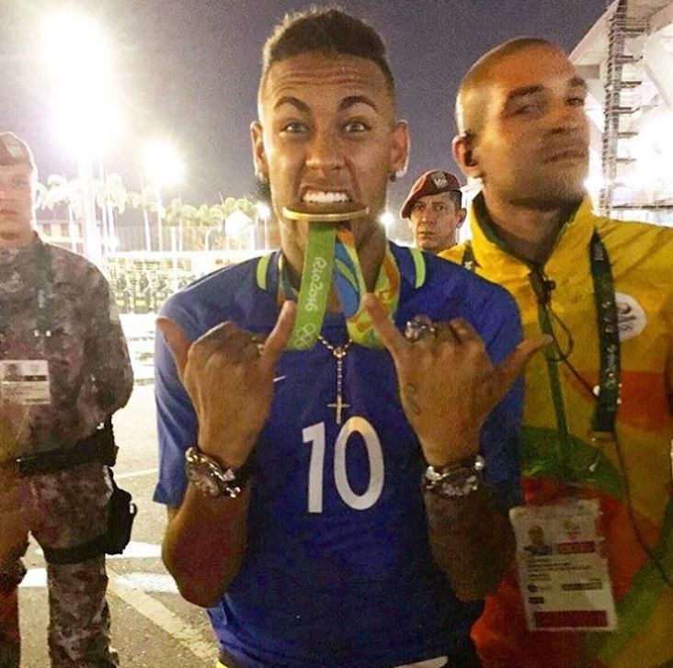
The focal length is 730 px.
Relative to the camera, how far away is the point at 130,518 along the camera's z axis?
11.6 ft

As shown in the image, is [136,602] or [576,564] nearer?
[576,564]

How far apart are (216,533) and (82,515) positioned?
2167mm

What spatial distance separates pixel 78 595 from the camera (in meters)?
3.30

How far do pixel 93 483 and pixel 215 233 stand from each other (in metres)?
70.3

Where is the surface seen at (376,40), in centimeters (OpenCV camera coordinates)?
(9, -67, 167)

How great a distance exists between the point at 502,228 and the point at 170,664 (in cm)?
285

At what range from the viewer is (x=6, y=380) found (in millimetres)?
3334

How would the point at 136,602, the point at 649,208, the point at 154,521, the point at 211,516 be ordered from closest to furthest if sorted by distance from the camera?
the point at 211,516, the point at 136,602, the point at 154,521, the point at 649,208

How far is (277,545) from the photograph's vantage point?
1.53m

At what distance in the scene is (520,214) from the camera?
7.02 feet

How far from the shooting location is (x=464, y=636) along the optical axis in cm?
159

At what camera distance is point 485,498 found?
140 centimetres

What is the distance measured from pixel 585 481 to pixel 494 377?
2.18ft

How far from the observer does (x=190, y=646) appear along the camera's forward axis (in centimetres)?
388

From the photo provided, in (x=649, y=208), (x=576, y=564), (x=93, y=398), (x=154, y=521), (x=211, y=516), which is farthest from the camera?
(x=649, y=208)

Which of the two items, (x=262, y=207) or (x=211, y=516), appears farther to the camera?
(x=262, y=207)

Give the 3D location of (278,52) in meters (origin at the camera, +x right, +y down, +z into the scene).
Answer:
(-0.13, -0.62, 1.62)

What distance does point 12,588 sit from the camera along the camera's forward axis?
3.37m

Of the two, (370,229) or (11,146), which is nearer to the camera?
(370,229)

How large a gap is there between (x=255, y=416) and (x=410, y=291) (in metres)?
0.47

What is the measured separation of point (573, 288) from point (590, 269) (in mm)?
71

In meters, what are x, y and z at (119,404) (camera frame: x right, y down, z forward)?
(-1.07, 0.35, 3.61)
